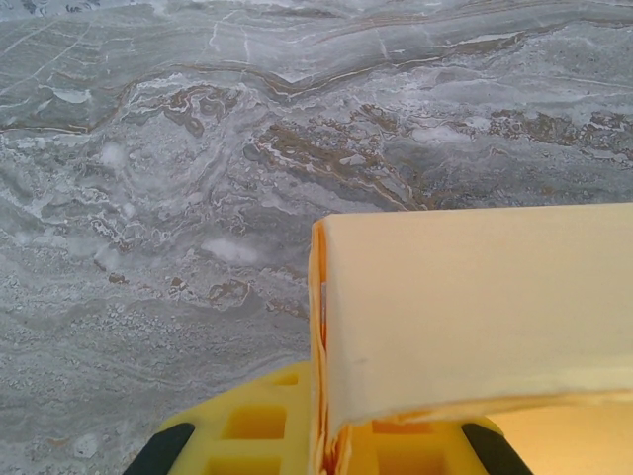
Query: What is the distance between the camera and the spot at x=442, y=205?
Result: 23.7 cm
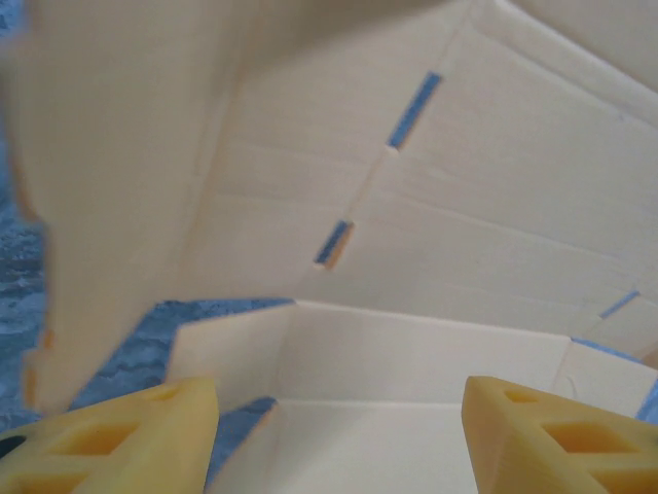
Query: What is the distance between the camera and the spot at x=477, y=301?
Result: 15.5 cm
